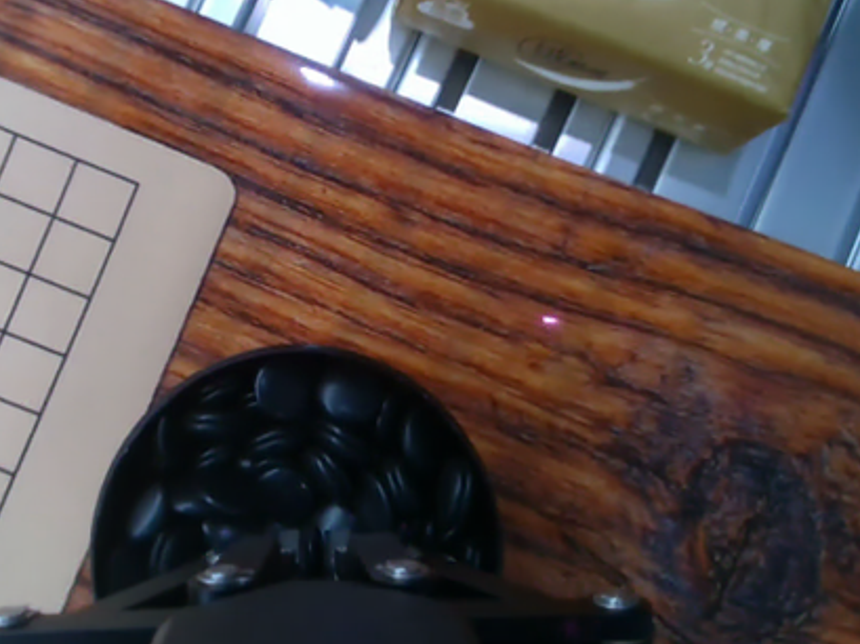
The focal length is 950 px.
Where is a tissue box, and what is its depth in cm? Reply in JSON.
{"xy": [657, 22], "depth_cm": 30.0}
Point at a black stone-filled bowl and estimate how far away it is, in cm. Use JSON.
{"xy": [297, 440], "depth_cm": 30.4}
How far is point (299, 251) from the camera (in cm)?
34.8
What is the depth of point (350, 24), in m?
0.36
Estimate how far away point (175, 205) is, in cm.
34.7
